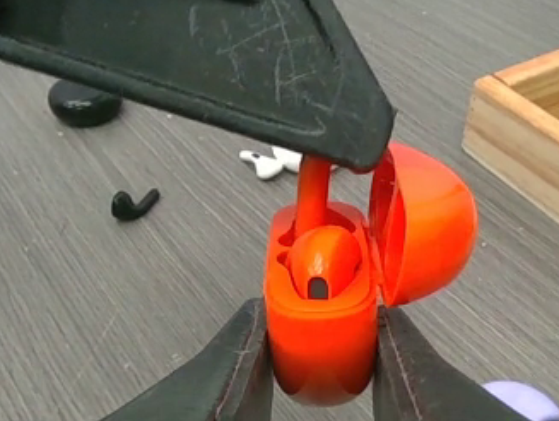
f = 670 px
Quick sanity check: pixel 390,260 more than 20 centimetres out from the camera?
No

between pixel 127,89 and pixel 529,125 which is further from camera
Pixel 529,125

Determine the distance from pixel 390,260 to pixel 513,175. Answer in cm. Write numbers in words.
Thirty-two centimetres

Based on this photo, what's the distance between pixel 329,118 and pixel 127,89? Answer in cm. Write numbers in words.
Four centimetres

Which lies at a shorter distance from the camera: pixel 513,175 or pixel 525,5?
Pixel 513,175

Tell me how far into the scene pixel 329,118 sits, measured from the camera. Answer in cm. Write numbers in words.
Twelve centimetres

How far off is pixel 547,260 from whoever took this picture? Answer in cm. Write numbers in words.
Thirty-six centimetres

